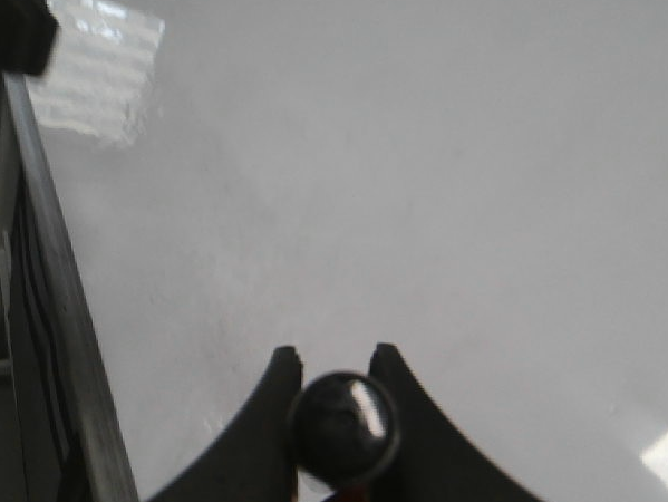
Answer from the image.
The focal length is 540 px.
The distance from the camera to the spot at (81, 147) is 18.2in.
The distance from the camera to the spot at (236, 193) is 14.9in.
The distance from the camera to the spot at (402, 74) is 15.7in.
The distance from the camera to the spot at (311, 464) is 3.2in.
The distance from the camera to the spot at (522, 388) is 10.0in.
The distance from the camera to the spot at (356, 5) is 18.2in.
